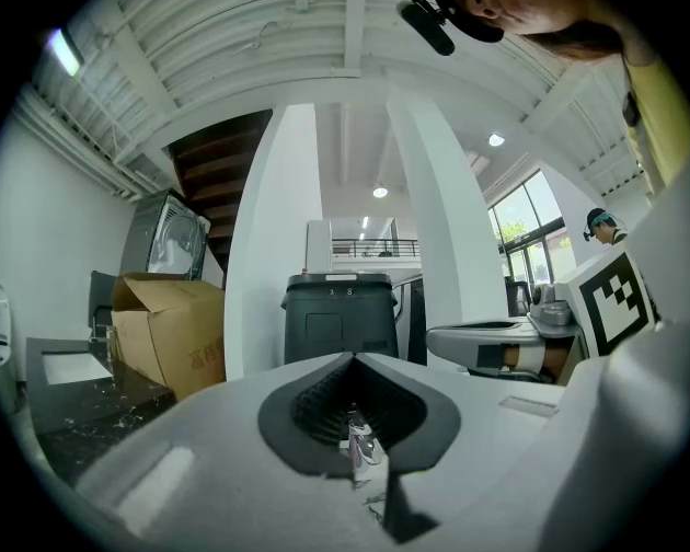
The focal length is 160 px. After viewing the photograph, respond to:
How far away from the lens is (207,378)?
1.844ft

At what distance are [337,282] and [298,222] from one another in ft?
3.516

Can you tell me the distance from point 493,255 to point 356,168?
645.5 centimetres

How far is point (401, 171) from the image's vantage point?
5.241 m

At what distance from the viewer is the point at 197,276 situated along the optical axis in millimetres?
1201

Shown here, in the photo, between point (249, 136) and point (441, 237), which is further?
point (249, 136)

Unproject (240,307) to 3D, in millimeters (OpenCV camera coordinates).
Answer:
(-437, 131, 624)

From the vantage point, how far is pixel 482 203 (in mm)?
482

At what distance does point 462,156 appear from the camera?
528 millimetres

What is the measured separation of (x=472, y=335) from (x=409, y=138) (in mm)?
949

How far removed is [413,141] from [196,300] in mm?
1249

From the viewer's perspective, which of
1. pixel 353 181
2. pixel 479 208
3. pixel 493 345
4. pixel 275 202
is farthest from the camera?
pixel 353 181

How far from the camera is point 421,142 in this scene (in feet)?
1.803

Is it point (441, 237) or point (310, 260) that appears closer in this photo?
point (441, 237)

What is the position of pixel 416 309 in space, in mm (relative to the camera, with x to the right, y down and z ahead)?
(418, 196, 911)

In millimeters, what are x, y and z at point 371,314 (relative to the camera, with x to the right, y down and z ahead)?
(119, 174, 721)

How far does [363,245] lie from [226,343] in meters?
6.016

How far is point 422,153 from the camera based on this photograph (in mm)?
561

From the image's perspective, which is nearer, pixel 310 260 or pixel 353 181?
pixel 310 260

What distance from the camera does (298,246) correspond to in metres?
1.526

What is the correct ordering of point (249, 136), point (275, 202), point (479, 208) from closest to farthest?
1. point (479, 208)
2. point (275, 202)
3. point (249, 136)

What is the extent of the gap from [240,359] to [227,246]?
2046mm

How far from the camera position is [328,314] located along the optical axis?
703mm
